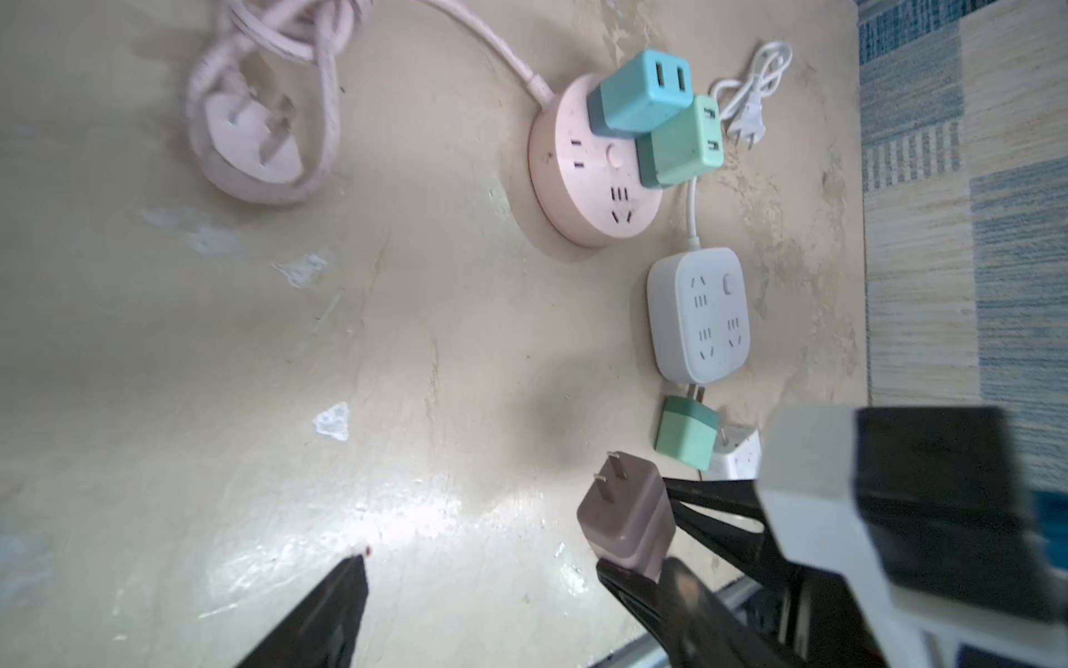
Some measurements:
- Would the white socket block at 698,307 need a longer hook than the plug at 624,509 to pull it in to the camera? Answer in JSON.
- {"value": "yes"}
- Which would you need a smaller bag to carry, the plug or the white socket block at 698,307? Answer in JSON.
- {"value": "the plug"}
- Answer true or false: the plug would be the shorter one if set beside the white socket block at 698,307. Answer in JSON.
- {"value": "true"}
